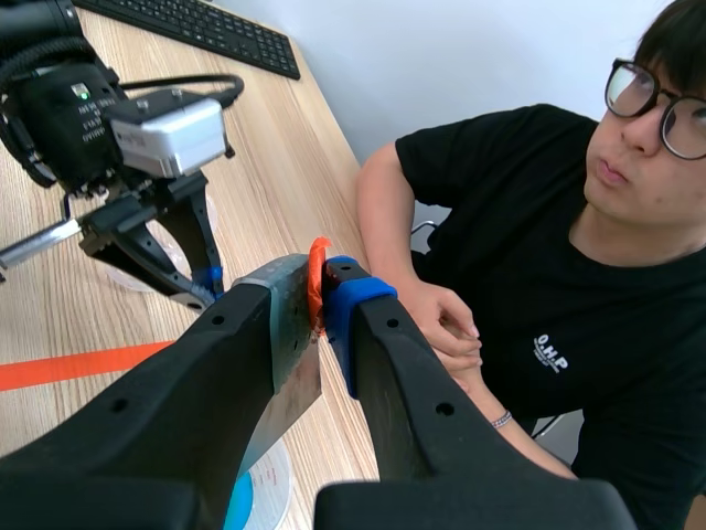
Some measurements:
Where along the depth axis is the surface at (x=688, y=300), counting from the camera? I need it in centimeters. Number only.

49.8

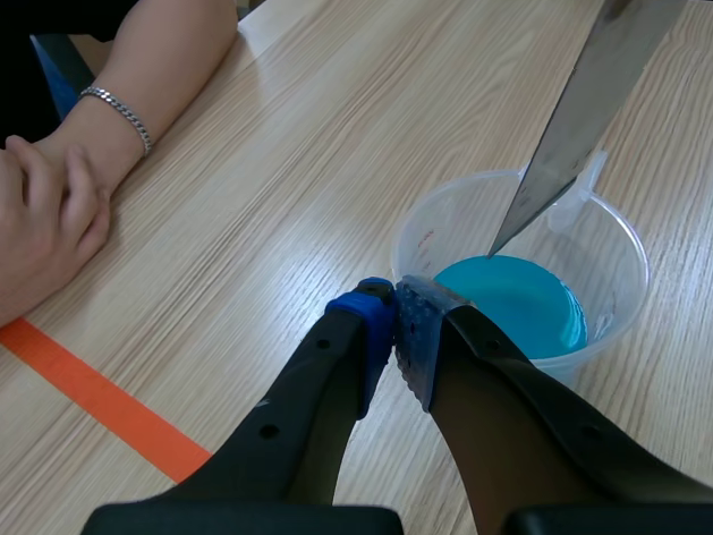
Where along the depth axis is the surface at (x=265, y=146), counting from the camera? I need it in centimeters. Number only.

37.0

